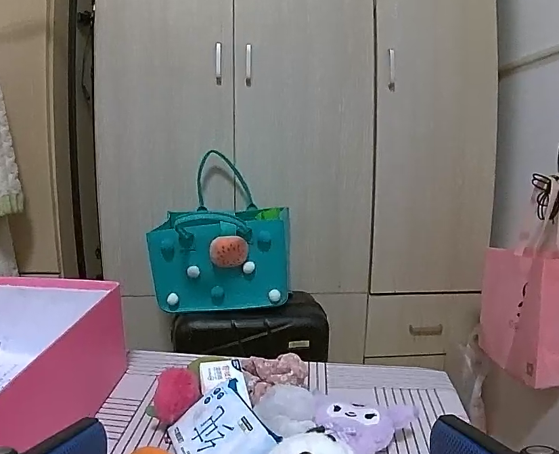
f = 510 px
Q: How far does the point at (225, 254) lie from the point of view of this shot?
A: approx. 101.9 centimetres
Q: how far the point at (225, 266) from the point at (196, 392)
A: approx. 60.4 centimetres
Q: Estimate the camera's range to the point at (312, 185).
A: approx. 122.8 centimetres
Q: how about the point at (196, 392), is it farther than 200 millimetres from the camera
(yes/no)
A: yes
